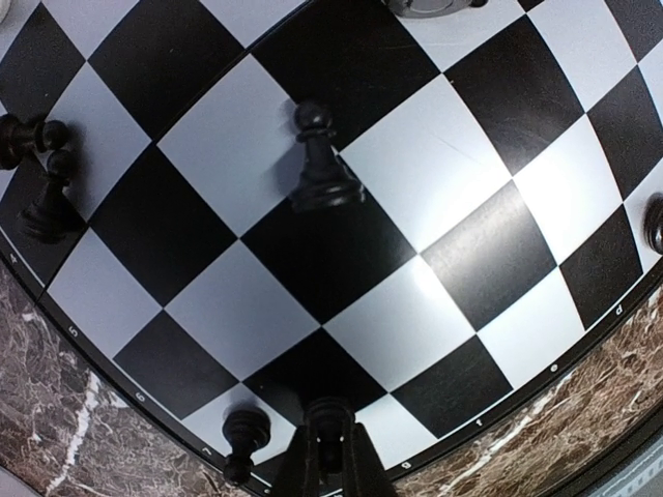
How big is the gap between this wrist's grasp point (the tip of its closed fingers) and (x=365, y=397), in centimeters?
1.6

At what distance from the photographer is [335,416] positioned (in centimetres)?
9.4

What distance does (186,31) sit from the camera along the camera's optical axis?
0.228 ft

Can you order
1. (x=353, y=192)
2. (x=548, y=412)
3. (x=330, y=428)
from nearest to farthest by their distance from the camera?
(x=353, y=192) < (x=330, y=428) < (x=548, y=412)

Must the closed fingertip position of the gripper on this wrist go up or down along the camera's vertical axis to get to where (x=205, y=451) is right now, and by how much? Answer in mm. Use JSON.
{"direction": "down", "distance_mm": 20}

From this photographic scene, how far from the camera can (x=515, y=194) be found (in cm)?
8.2

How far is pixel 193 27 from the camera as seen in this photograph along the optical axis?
69 mm

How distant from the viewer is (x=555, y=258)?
0.087m

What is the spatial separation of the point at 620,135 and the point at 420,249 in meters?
0.073

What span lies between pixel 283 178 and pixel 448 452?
0.110 meters

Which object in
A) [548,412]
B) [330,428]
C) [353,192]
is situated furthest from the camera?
[548,412]

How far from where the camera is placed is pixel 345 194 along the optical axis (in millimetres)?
69

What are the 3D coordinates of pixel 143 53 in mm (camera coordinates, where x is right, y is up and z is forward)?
(-44, 48, 71)

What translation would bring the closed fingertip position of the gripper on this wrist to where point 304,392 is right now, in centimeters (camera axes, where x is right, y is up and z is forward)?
(-0.8, 1.1, 0.8)

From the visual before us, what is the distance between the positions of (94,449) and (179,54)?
0.605 feet

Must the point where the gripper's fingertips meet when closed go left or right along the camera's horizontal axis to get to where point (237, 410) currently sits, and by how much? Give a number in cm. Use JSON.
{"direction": "left", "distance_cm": 2.9}

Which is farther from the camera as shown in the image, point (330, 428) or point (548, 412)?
point (548, 412)

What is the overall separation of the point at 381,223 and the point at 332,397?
0.176 ft

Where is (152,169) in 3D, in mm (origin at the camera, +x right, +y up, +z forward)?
(-42, 20, 80)

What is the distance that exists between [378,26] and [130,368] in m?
0.120

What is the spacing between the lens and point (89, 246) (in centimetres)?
8.6

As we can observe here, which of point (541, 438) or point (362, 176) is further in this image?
point (541, 438)

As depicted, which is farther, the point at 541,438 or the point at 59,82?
the point at 541,438

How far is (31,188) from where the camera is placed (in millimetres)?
81

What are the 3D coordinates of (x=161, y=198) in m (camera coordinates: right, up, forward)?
(-0.040, 0.013, 0.082)

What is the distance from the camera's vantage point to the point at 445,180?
0.081m

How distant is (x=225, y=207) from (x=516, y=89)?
7.8 centimetres
